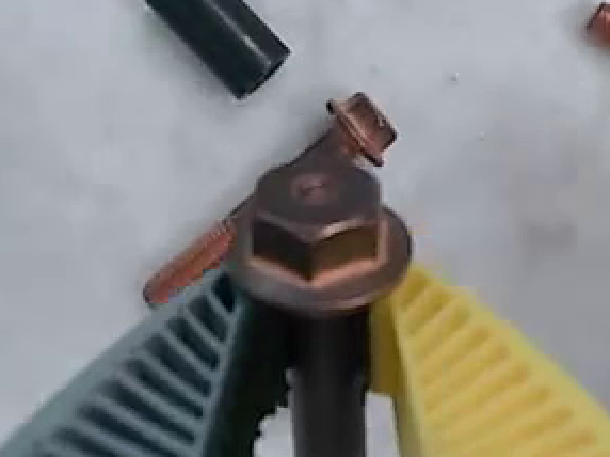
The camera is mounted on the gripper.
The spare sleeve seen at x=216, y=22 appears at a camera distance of 236 millimeters.
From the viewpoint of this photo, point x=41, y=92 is 256 millimeters away.
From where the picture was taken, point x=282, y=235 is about 109 millimeters away.
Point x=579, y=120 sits 244 millimeters from the camera.
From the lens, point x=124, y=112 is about 254 millimeters away.
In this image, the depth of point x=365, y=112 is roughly 236 millimeters.
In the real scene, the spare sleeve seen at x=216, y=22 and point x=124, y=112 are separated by 37 millimeters, point to point.
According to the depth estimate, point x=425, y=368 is 107 millimeters from the camera.
